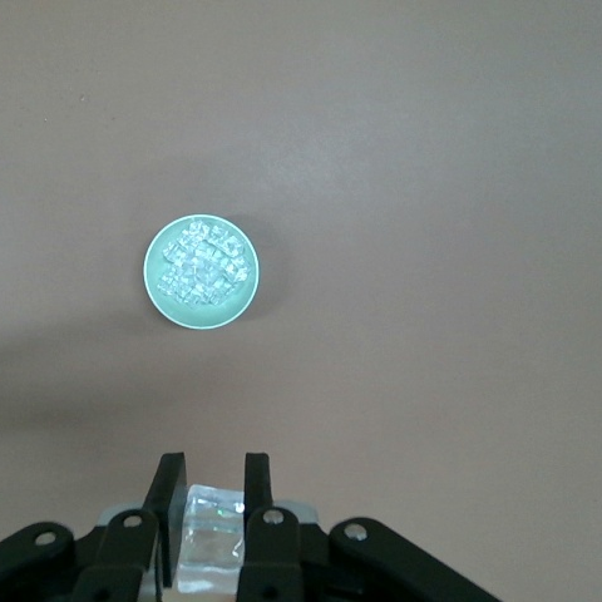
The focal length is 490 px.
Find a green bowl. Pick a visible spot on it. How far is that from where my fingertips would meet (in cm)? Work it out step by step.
Where the fingertips would meet: pixel (214, 479), depth ≈ 16.4 cm
Green bowl: pixel (202, 316), depth ≈ 59.7 cm
Ahead = object depth − fingertip depth = 59.7 − 16.4 = 43.3 cm
Right of the fingertips ≈ -4.3 cm
Down from the fingertips ≈ -4.3 cm
Straight-line distance = √(ahead² + right² + down²) = √(43.3² + (-4.3)² + (-4.3)²) = 43.7 cm
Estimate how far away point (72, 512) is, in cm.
67.2
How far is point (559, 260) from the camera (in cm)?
62.1
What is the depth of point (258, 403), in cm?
64.8
